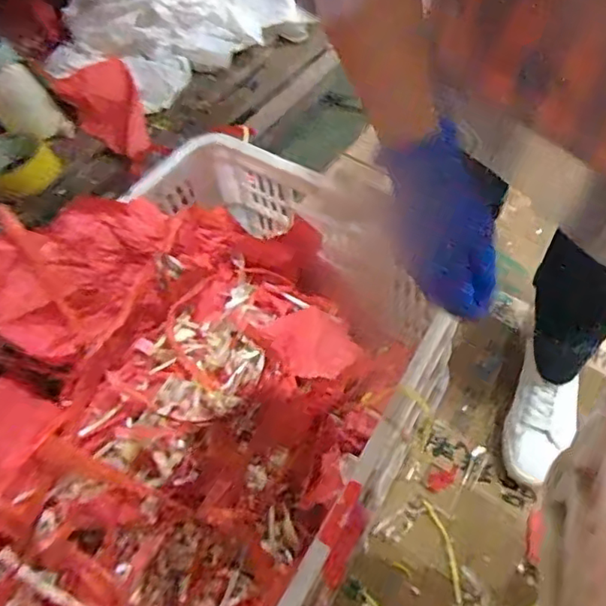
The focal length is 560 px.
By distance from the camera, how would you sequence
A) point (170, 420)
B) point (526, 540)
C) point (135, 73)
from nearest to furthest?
point (170, 420)
point (526, 540)
point (135, 73)

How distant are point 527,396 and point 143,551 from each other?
19.07 inches

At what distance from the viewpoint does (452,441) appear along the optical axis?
83.6cm

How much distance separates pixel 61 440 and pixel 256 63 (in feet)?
1.976

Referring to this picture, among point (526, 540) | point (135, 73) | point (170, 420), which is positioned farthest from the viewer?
point (135, 73)

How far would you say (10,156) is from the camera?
823 millimetres

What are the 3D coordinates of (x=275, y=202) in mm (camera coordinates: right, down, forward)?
(-34, -148, 804)

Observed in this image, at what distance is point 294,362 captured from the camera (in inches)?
28.20

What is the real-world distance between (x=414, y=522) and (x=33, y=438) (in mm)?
450

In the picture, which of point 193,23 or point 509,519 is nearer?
point 509,519

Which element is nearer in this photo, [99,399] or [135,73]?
[99,399]

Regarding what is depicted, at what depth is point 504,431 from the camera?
2.668ft

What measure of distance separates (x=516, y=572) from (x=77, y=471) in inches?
20.35

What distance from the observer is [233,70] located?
0.916 m

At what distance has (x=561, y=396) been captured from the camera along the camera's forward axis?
77.9cm

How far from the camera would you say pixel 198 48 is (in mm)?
902

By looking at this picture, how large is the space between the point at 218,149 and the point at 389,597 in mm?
600

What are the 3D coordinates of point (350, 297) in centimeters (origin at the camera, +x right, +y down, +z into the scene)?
(7.4, -1.5, 82.6)

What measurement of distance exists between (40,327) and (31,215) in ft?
0.744

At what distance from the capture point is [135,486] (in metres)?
0.661

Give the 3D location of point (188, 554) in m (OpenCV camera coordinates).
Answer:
(-0.094, 0.225, 0.646)

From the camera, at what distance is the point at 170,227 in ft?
2.346

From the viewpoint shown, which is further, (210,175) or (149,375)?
(210,175)
